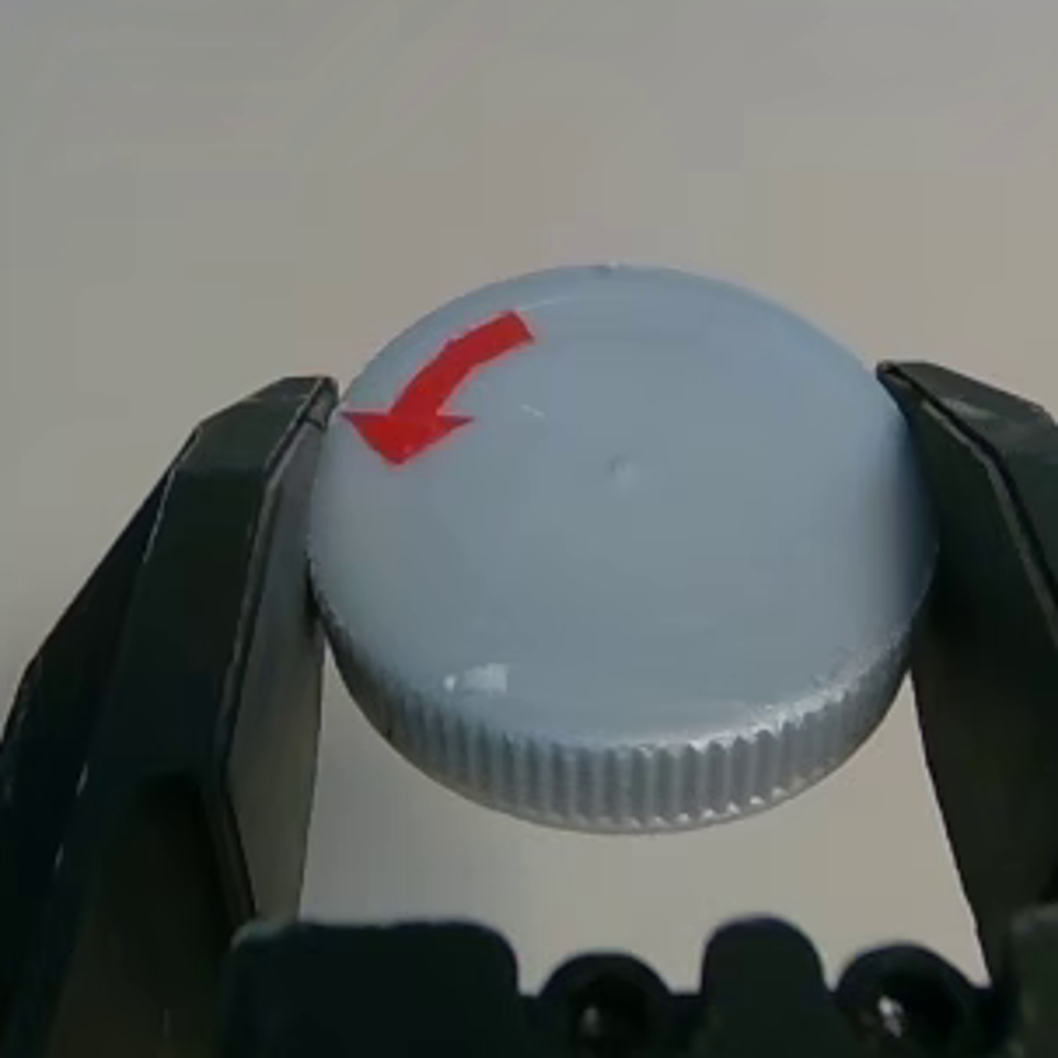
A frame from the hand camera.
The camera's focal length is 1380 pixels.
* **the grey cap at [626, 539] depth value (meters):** 0.11
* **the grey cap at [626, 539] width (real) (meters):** 0.05
